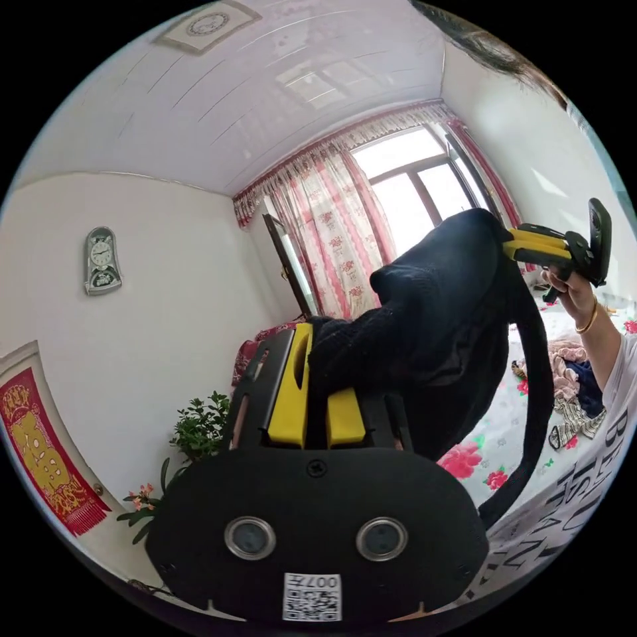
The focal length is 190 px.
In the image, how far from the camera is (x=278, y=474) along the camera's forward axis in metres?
0.044

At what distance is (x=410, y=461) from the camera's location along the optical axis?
0.046 m

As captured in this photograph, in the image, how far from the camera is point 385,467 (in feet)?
0.149

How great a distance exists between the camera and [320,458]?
1.92 inches

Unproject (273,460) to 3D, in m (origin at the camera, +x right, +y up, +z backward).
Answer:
(-0.015, -0.042, -0.047)

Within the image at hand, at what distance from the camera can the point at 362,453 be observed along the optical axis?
50mm

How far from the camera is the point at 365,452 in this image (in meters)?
0.050

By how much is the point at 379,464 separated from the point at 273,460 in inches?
1.29

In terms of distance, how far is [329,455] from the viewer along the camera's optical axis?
0.050 m

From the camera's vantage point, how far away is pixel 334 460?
0.048 m

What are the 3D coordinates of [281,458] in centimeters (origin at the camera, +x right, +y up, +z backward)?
(-1.2, -4.2, -4.8)

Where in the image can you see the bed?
(494,431)

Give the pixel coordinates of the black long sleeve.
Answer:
(431, 318)
